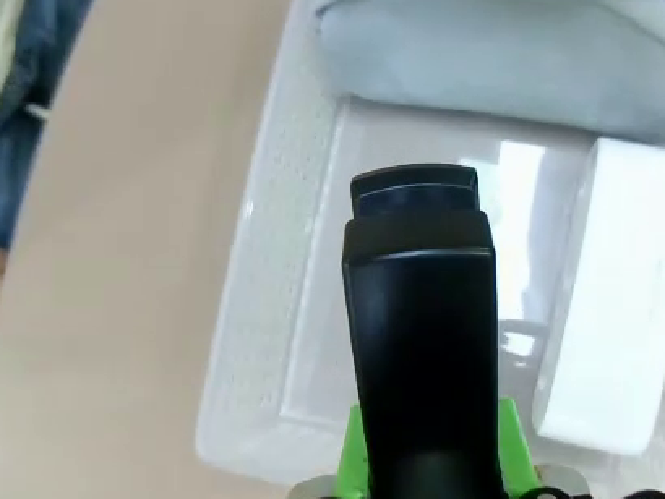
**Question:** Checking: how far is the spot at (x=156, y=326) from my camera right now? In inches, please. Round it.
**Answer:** 14in

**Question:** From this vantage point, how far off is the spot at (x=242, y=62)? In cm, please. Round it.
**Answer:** 37cm

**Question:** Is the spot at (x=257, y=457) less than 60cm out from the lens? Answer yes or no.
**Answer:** yes

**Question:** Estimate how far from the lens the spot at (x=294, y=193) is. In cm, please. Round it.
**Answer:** 31cm

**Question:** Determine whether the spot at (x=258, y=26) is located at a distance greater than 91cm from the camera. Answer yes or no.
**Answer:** no

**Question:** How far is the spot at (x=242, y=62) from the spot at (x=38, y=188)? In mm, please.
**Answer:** 182mm

